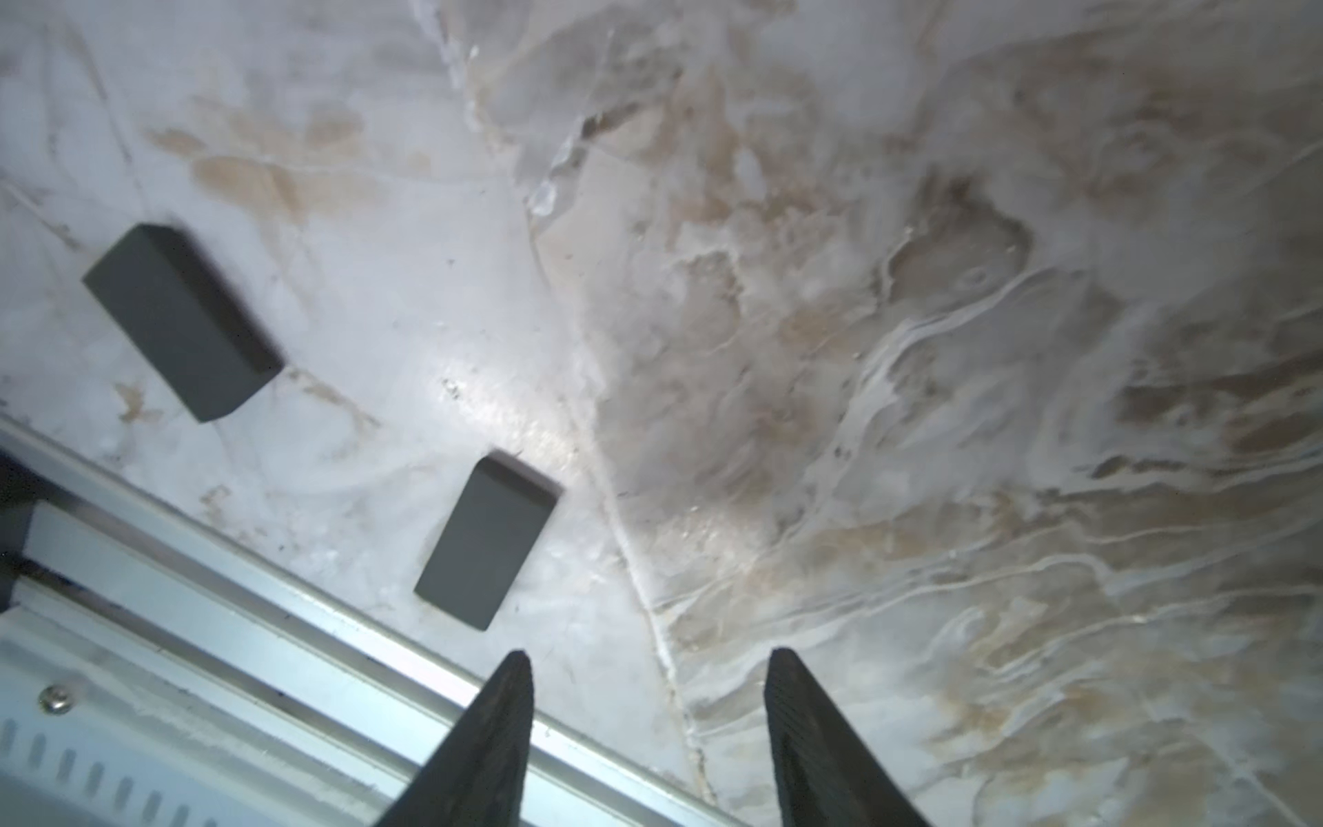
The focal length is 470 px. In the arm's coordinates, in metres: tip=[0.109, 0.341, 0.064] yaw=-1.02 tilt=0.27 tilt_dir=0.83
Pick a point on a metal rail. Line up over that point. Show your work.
Metal rail: pixel (216, 593)
Spot straight below the gripper: (667, 555)
Offset right in the image ≈ -0.149 m
Offset up in the image ≈ -0.017 m
Image right, in the arm's axes = (cos(yaw), sin(yaw)) = (cos(-1.02), sin(-1.02)) = (0.523, -0.852)
Image up, in the arm's axes = (-sin(yaw), cos(yaw)) = (0.852, 0.523)
Move = offset right · image right + offset up · image up = -0.149 · (0.523, -0.852) + (-0.017) · (0.852, 0.523) = (-0.092, 0.118) m
Target = tip + move = (0.109, 0.341) + (-0.092, 0.118) = (0.017, 0.459) m
Length of the move = √((-0.092)² + 0.118²) = 0.150 m
Lined up before the move (within 0.02 m)? 0.150 ≥ 0.02, so no
